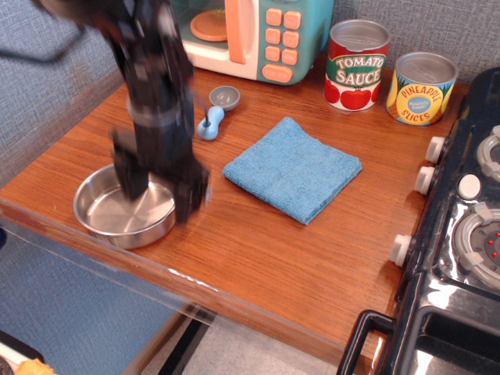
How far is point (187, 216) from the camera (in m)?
0.404
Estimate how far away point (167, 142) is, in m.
0.373
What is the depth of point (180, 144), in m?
0.393
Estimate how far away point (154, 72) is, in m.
0.330
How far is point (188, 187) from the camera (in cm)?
38.3
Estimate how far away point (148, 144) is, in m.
0.375
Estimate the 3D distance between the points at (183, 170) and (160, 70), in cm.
8.2
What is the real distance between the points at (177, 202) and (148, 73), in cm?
11.4
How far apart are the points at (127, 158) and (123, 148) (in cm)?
1.0
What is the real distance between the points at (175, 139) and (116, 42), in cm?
8.9
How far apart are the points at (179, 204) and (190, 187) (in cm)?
2.2
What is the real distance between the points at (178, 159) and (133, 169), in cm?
5.7
